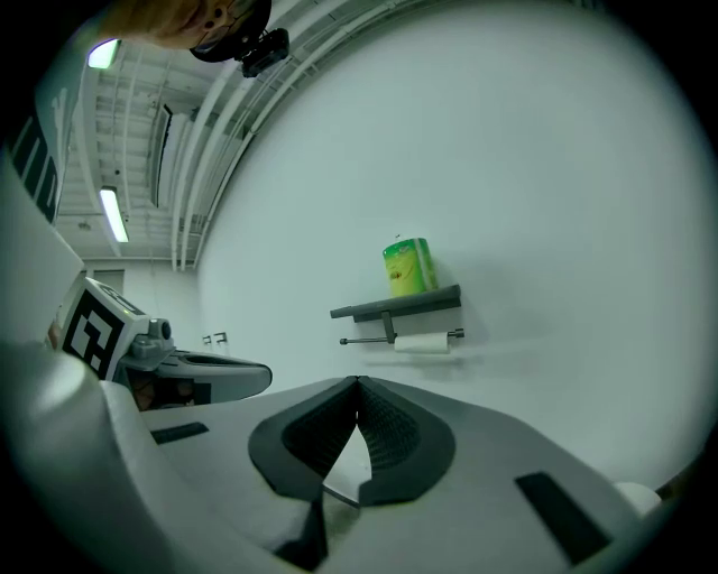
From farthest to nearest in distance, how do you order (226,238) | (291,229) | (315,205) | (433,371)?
(226,238) > (291,229) > (315,205) > (433,371)

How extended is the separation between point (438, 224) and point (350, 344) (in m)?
0.404

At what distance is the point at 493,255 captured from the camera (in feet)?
0.946

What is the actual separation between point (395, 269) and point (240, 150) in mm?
1776

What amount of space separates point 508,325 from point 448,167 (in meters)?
0.374

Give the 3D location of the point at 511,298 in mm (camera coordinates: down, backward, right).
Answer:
(22, -271, 303)

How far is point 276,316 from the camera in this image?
73.3 centimetres

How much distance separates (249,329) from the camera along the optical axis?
939 millimetres

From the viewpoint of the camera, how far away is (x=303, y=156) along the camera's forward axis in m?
0.610

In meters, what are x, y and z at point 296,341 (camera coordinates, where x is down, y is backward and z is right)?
(0.221, -0.654, -0.254)

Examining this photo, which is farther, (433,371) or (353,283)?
(353,283)

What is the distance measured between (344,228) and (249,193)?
0.940 meters

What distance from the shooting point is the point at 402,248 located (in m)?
0.305

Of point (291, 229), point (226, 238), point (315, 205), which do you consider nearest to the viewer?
point (315, 205)

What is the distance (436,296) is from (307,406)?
0.261 m

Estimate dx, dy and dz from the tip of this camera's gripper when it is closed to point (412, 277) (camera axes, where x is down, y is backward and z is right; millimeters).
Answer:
(-71, -192, 104)

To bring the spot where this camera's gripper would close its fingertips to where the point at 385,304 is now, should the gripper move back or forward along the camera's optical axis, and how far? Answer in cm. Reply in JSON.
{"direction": "forward", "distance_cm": 21.8}

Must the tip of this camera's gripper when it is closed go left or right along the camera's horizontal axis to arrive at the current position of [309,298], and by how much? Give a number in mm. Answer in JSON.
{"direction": "left", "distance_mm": 172}

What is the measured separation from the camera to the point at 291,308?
2.178ft

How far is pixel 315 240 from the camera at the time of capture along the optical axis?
1.852ft

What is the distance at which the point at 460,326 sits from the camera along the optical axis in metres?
0.331

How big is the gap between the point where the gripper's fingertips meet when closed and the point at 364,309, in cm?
24.6

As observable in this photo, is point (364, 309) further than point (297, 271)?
No

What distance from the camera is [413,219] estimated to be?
379mm

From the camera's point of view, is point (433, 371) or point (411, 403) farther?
point (433, 371)

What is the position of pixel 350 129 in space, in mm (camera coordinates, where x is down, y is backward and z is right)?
(-559, -469, -29)

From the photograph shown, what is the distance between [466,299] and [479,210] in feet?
0.636
